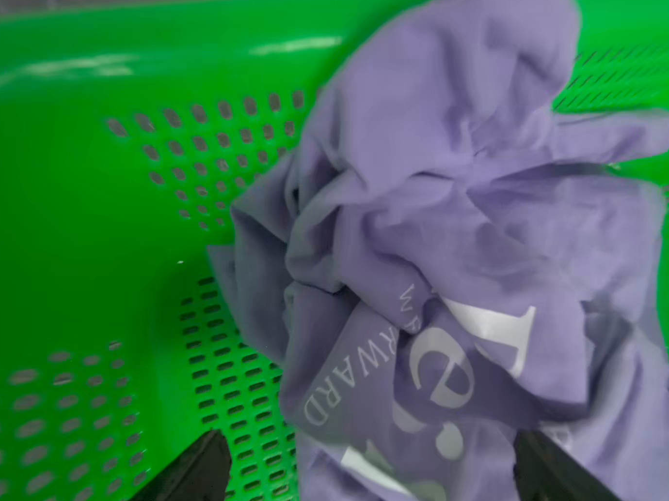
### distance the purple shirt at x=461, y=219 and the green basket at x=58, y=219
5.3 in

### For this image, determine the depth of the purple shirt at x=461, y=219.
5.0 in

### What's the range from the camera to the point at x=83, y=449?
4.8 in

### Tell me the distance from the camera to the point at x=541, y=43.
3.6 in

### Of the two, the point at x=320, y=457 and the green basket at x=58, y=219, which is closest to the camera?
the green basket at x=58, y=219

